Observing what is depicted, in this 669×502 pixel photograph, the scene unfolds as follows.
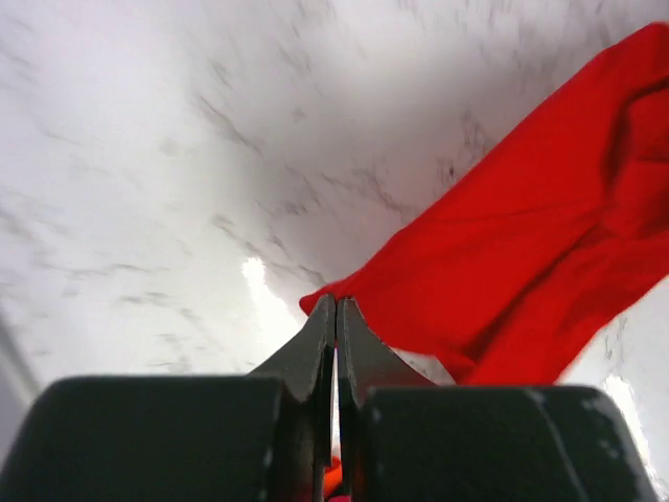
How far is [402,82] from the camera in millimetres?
359

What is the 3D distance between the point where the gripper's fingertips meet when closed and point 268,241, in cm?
22.1

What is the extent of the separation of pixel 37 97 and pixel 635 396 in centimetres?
63.2

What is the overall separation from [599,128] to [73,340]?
1.617 feet

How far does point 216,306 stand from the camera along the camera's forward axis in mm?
361

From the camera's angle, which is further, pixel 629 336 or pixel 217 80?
pixel 629 336

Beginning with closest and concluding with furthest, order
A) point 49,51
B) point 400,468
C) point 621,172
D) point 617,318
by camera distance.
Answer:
point 400,468 → point 49,51 → point 621,172 → point 617,318

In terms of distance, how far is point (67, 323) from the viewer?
34.4 cm

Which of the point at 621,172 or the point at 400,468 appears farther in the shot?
the point at 621,172

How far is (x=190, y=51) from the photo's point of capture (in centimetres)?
33.1

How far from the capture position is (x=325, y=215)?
14.34 inches

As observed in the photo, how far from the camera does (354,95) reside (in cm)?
35.5

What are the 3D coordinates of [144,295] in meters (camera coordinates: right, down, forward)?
(-0.168, 0.037, 0.350)

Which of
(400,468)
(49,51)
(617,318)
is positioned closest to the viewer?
(400,468)

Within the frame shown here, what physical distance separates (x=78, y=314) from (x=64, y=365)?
0.047 m

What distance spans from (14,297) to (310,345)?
0.355 metres

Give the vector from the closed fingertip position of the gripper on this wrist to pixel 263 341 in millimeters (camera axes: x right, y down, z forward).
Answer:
(-68, 62, 221)

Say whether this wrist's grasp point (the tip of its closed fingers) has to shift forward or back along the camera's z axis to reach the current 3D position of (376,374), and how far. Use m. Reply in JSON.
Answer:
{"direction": "back", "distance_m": 0.069}

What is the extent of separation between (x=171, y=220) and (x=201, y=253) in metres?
0.037

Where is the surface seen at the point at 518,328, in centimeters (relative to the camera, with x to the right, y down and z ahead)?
(16.8, 7.2, 38.3)

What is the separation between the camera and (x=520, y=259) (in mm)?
379

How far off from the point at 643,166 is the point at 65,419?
449 millimetres

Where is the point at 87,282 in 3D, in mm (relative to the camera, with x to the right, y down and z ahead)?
(-213, 26, 342)

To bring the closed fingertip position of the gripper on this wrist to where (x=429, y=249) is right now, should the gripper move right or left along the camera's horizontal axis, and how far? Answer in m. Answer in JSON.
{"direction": "right", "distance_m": 0.080}

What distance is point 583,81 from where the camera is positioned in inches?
13.87

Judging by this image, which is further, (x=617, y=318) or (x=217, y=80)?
(x=617, y=318)

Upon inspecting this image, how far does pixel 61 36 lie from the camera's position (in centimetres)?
31.6
